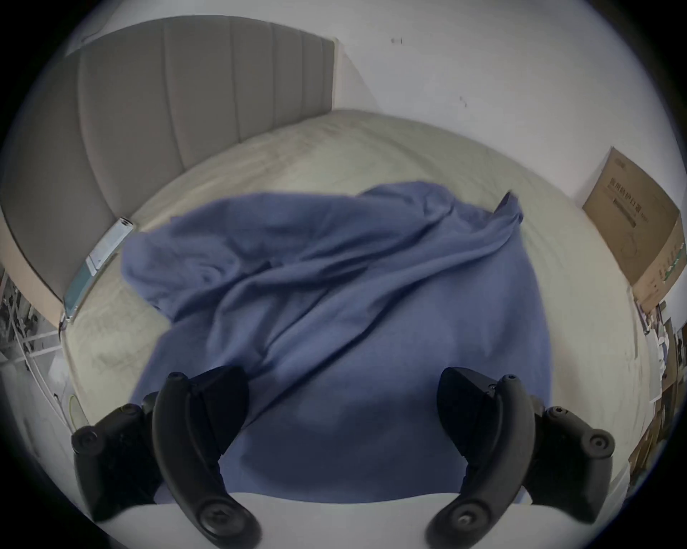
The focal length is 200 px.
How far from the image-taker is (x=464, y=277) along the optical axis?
0.166 m

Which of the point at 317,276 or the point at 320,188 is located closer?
the point at 317,276

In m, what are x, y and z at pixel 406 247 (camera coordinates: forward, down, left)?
(0.175, -0.025, -0.056)

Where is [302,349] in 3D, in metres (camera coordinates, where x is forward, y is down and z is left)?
(0.119, 0.046, 0.026)

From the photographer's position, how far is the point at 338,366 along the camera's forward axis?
120 mm

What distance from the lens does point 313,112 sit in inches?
23.32

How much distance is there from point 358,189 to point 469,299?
16.5 cm

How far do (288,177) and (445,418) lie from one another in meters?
0.283

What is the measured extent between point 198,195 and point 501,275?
14.66 inches

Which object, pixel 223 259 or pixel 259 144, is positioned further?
pixel 259 144

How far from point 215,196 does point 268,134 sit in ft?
1.033

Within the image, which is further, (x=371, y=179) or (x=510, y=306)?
(x=371, y=179)

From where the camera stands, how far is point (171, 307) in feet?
0.391

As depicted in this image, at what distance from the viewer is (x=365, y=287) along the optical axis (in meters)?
0.142

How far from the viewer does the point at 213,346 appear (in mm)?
111

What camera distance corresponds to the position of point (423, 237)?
183 mm

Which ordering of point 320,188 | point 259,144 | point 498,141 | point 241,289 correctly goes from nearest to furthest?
1. point 241,289
2. point 320,188
3. point 259,144
4. point 498,141

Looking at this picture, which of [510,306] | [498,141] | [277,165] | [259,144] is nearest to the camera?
[510,306]

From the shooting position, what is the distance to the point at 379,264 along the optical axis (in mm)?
160

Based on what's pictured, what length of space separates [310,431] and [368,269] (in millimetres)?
122

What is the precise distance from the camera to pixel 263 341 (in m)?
0.121

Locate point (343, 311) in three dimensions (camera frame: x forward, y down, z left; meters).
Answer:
(0.134, 0.024, 0.000)

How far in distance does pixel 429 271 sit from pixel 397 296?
3.5 centimetres
